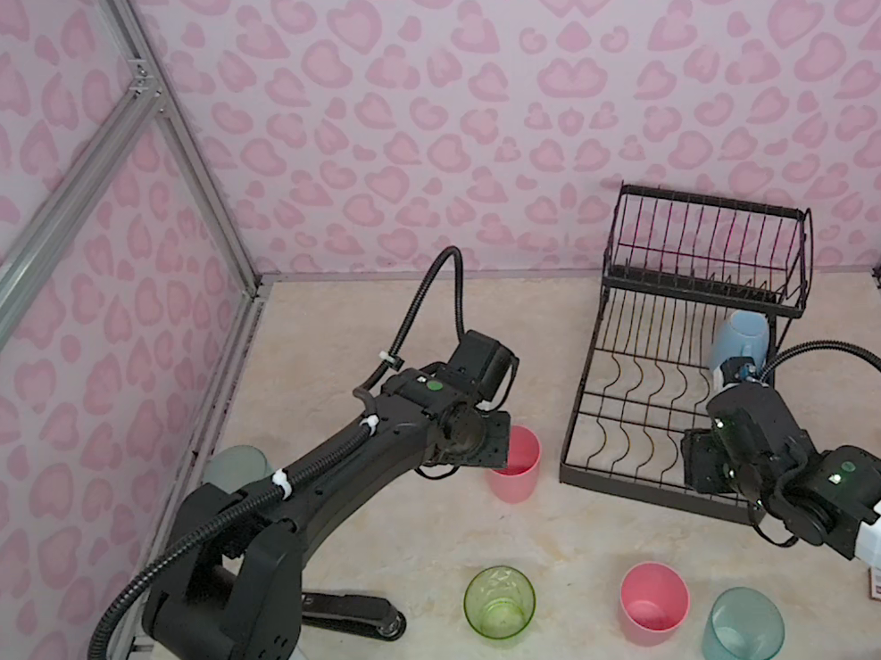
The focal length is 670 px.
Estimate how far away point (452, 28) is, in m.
0.93
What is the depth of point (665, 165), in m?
1.10
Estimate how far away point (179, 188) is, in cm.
105.2
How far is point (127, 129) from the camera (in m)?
0.86
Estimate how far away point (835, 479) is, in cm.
55.7
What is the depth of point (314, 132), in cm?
104.0
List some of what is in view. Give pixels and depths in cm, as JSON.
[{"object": "black wire dish rack", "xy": [703, 292], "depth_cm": 87.0}]
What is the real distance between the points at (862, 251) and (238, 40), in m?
1.10
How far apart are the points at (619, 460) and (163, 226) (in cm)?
76.7
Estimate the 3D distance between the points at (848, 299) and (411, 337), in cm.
85.9
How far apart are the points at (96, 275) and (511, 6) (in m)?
0.65
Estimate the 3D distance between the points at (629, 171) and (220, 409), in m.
0.77
